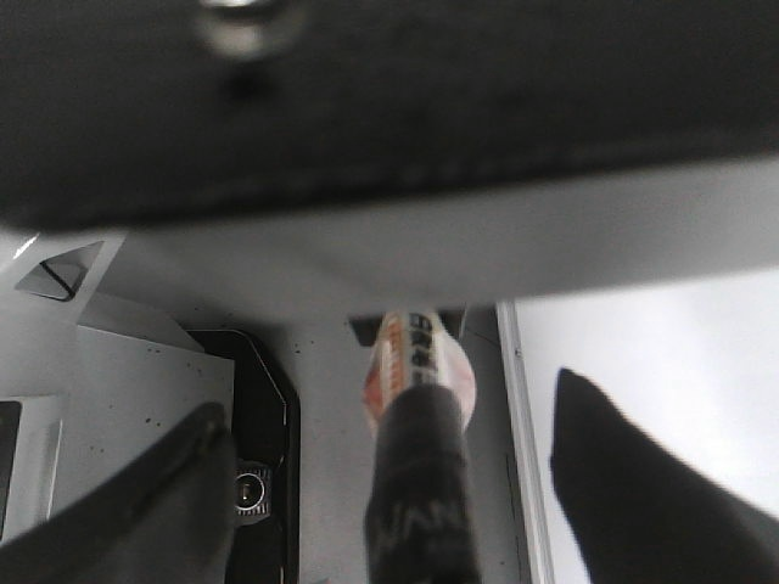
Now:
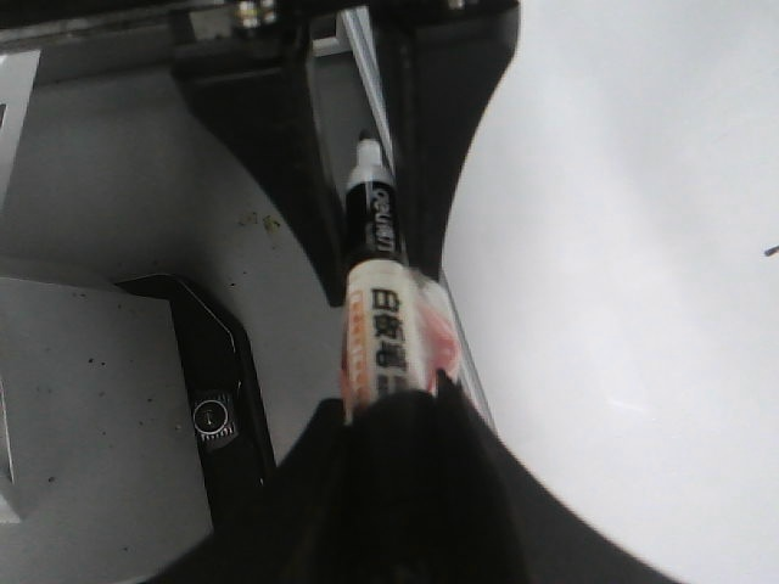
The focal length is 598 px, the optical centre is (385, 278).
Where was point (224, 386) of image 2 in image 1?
[267, 460]
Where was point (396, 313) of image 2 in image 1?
moved
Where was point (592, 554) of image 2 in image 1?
on the gripper
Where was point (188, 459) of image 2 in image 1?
hidden
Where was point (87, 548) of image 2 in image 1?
out of view
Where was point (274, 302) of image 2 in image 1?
[334, 379]
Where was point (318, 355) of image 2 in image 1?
[366, 445]
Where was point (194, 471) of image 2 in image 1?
hidden
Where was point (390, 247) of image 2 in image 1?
moved
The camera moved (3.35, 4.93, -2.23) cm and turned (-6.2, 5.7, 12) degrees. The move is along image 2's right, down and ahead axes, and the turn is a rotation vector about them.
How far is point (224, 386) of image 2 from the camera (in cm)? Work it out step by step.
In image 1: (267, 460)
Lens distortion: small
Corrected for the turn = (267, 460) rotated by (6.2, -5.7, -12) degrees = (242, 421)
Parallax in y = 421 - 386 = 35 px
Pixels from centre = 421 - 278 = 143 px
Depth = (focal length × move down - pixels from centre × move ahead) / parallax = (598 × 4.93 - 143 × (-2.23)) / 35 = (2948.14 - (-318.89)) / 35 = 3267.03 / 35 = 93.3 cm
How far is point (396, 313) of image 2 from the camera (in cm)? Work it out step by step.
In image 1: it moved, so can't triangulate
Depth ≈ 13.0 cm
